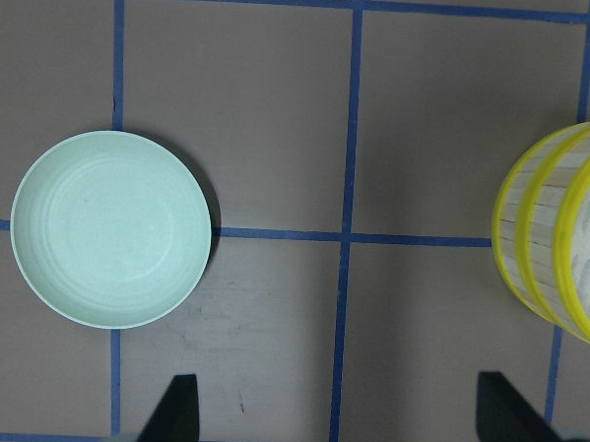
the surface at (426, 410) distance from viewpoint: 51.2 cm
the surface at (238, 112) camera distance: 47.7 cm
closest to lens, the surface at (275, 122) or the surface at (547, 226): the surface at (547, 226)
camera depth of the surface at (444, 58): 47.2 cm
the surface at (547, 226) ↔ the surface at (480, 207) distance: 10.5 cm
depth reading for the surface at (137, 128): 47.8 cm
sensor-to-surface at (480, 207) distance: 48.8 cm
